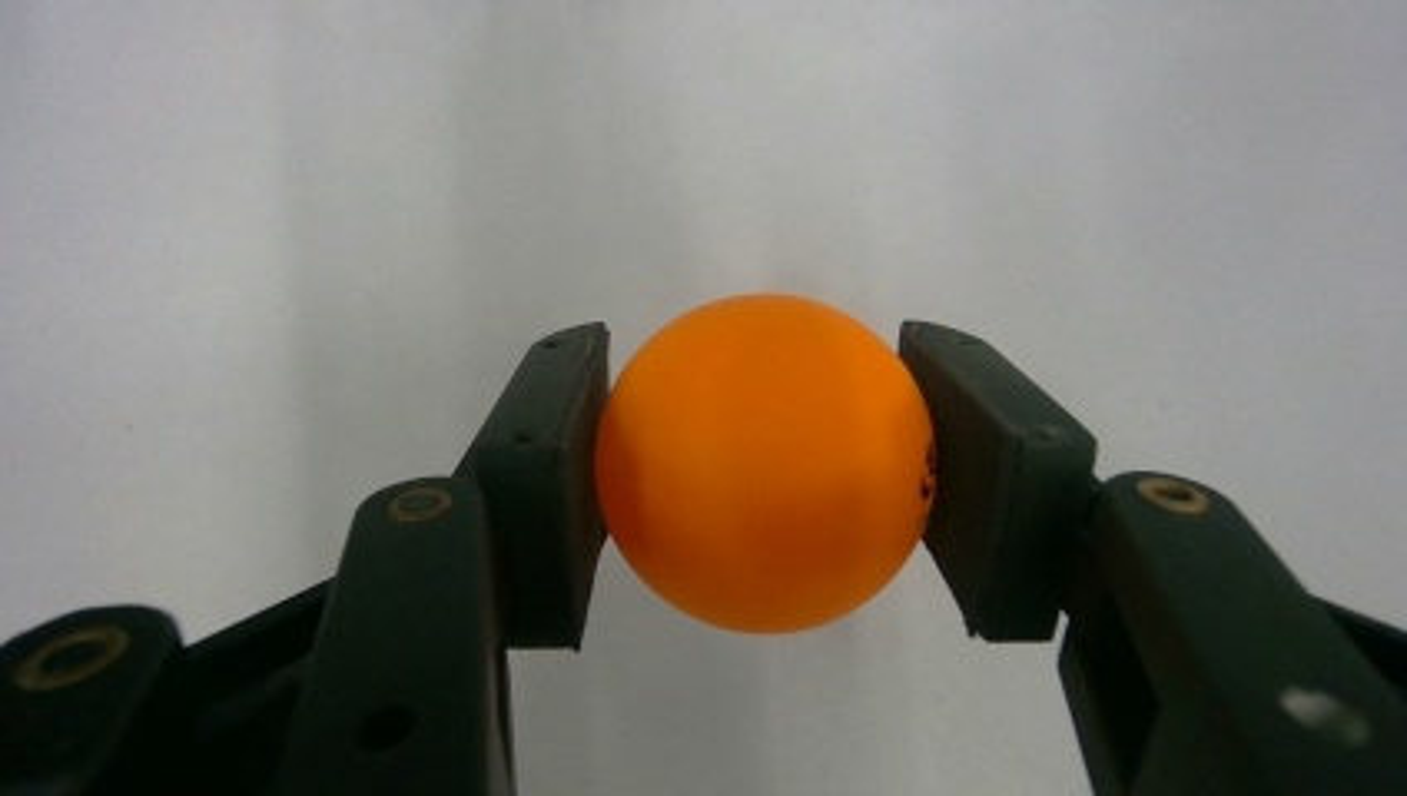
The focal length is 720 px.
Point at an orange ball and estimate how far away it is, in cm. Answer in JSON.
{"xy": [764, 439], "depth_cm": 7.8}
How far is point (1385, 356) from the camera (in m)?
0.142
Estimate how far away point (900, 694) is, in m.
0.144
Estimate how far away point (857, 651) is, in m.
0.145
